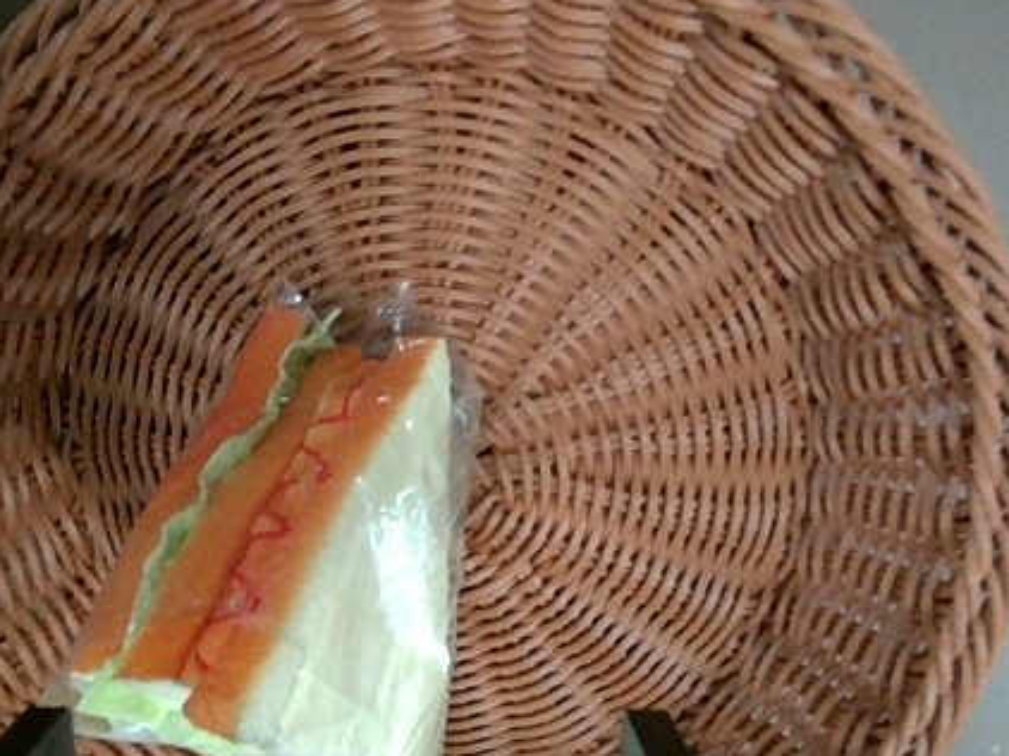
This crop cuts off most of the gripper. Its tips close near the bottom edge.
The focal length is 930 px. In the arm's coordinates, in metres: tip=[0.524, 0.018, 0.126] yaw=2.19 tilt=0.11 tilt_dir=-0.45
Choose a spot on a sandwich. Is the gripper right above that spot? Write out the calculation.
Sandwich: at (290, 561)
Going straight down, the gripper lands at: (388, 623)
Error right in the image ≈ -0.016 m
Error up in the image ≈ 0.022 m
Image right, in the arm's axes = (cos(yaw), sin(yaw)) = (cos(2.19), sin(2.19)) = (-0.580, 0.814)
Image up, in the arm's axes = (-sin(yaw), cos(yaw)) = (-0.814, -0.580)
Move = error right * image right + error up * image up = -0.016 * (-0.580, 0.814) + 0.022 * (-0.814, -0.580) = (-0.009, -0.026) m
New position = tip + move = (0.524, 0.018) + (-0.009, -0.026) = (0.515, -0.008) m
Distance to move = sqrt((-0.009)^2 + (-0.026)^2) = 0.028 m
Lined up (within 0.02 m)? 0.028 >= 0.02, so no
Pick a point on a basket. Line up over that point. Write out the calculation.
Basket: at (775, 321)
Going straight down, the gripper lands at: (388, 623)
Error right in the image ≈ 0.096 m
Error up in the image ≈ 0.061 m
Image right, in the arm's axes = (cos(yaw), sin(yaw)) = (cos(2.19), sin(2.19)) = (-0.580, 0.814)
Image up, in the arm's axes = (-sin(yaw), cos(yaw)) = (-0.814, -0.580)
Move = error right * image right + error up * image up = 0.096 * (-0.580, 0.814) + 0.061 * (-0.814, -0.580) = (-0.105, 0.043) m
New position = tip + move = (0.524, 0.018) + (-0.105, 0.043) = (0.419, 0.061) m
Distance to move = sqrt((-0.105)^2 + 0.043^2) = 0.113 m
Lined up to begin with (within 0.02 m)? 0.113 >= 0.02, so no
